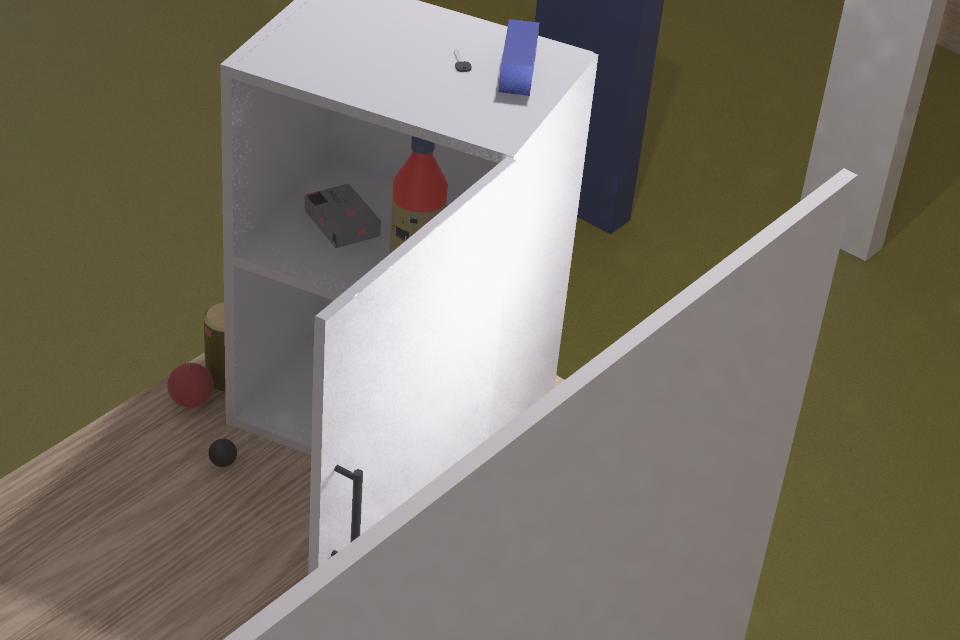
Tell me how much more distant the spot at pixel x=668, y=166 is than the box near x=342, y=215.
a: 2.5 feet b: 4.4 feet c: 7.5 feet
c
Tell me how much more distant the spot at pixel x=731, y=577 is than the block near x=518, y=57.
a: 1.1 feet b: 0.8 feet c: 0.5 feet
a
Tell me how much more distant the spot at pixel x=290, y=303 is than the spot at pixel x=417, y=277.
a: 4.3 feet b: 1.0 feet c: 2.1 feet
c
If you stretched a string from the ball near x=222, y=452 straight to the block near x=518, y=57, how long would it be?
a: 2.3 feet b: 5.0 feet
a
